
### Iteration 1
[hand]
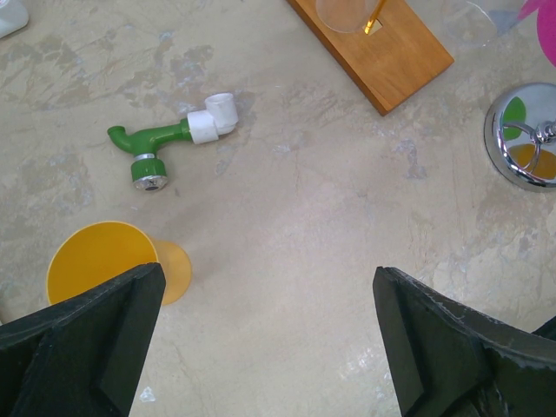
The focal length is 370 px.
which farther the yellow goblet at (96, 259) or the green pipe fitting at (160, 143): green pipe fitting
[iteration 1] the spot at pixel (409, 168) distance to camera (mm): 477

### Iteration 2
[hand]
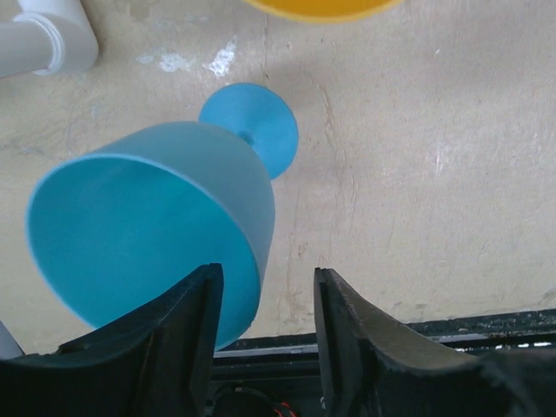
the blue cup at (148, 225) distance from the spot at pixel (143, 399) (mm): 114
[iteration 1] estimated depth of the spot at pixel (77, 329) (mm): 87
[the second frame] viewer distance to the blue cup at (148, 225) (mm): 174
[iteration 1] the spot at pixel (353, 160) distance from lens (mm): 474
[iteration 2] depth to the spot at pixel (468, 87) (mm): 240
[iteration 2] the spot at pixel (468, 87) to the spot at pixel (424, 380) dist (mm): 245
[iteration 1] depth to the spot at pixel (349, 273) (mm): 453
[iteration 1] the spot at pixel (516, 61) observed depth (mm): 509
